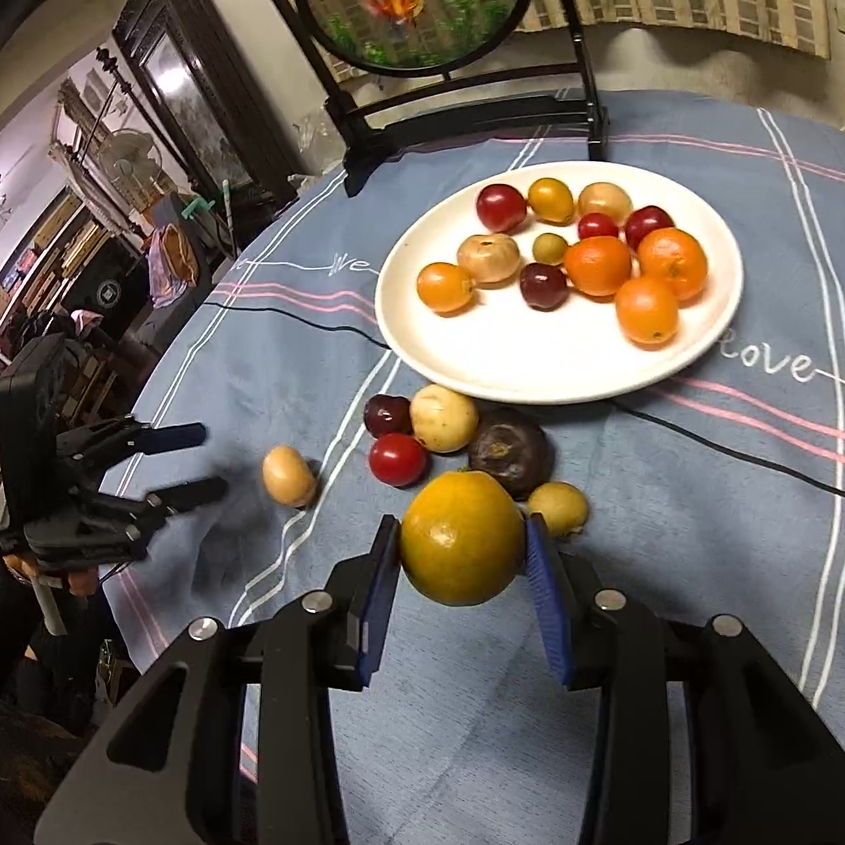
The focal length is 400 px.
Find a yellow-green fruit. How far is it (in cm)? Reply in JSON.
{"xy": [461, 541], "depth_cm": 10.4}
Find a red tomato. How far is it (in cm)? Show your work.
Pixel: (396, 455)
Edges: (373, 445), (422, 473)
Size in the image = sqrt((422 - 373)^2 + (473 - 445)^2) = 56 px
Actual size: about 3.2 cm
Distance from the camera = focal length * actual size / size in the image = 400 * 3.2 / 56 = 22.9 cm
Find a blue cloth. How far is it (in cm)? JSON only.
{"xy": [483, 738], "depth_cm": 14.7}
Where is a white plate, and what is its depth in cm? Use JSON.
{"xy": [501, 350], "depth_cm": 24.9}
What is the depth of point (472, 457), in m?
0.21
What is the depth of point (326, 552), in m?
0.23
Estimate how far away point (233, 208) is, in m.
1.43
